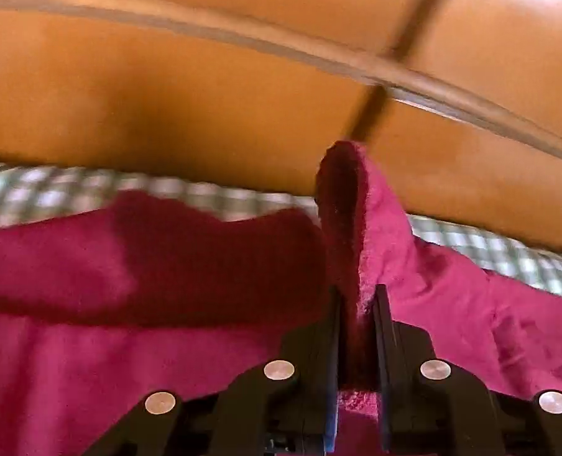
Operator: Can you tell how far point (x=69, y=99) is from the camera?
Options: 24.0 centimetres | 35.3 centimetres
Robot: 24.0 centimetres
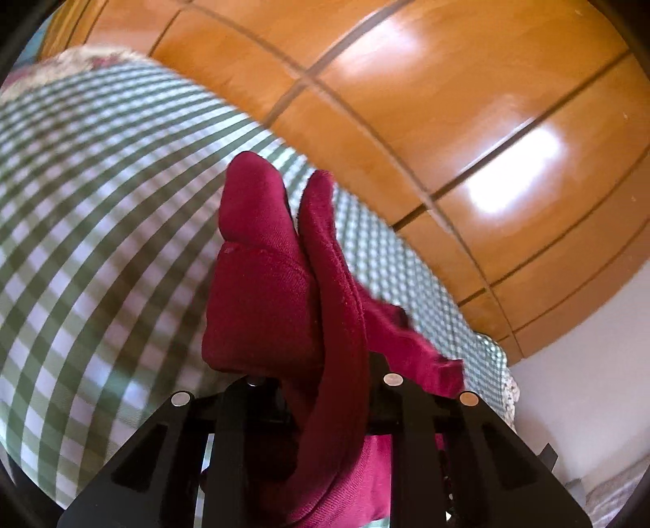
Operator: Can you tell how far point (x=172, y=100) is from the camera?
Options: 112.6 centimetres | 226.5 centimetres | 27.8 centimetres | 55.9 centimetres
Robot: 27.8 centimetres
